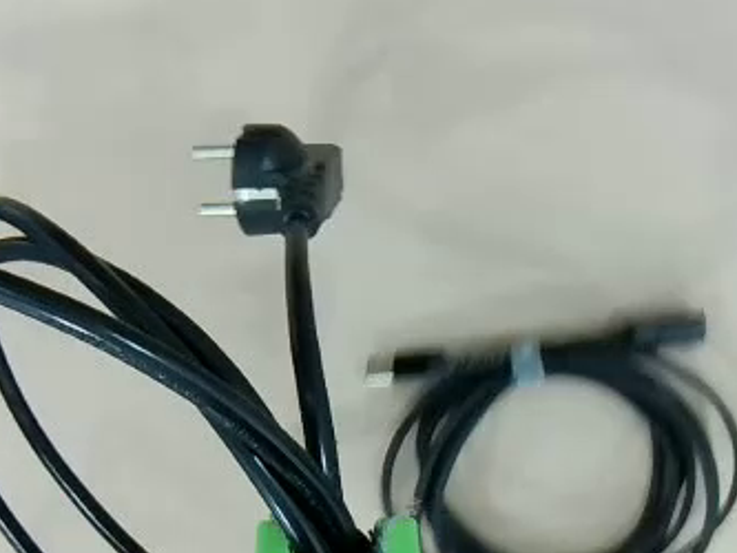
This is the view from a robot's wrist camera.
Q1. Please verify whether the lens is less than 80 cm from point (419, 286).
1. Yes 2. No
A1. 1

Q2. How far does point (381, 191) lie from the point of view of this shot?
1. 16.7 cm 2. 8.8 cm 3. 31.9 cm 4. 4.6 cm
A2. 3

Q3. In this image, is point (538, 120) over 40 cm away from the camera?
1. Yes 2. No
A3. 2

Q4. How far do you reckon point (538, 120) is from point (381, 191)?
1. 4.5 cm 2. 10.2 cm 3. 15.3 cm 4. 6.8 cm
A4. 4

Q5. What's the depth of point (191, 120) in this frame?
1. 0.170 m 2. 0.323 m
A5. 2

